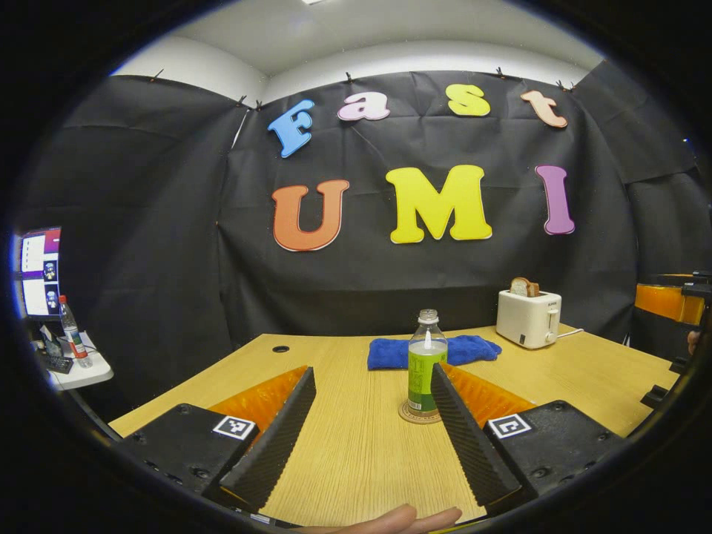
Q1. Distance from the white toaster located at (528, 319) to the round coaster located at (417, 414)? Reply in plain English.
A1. The 3D distance between the round coaster located at (417, 414) and the white toaster located at (528, 319) comes to 408 mm.

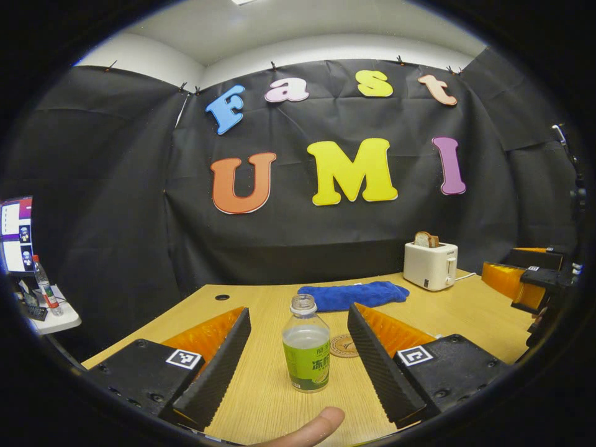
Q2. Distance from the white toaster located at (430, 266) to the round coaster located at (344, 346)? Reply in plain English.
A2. The 3D distance between the round coaster located at (344, 346) and the white toaster located at (430, 266) comes to 396 mm.

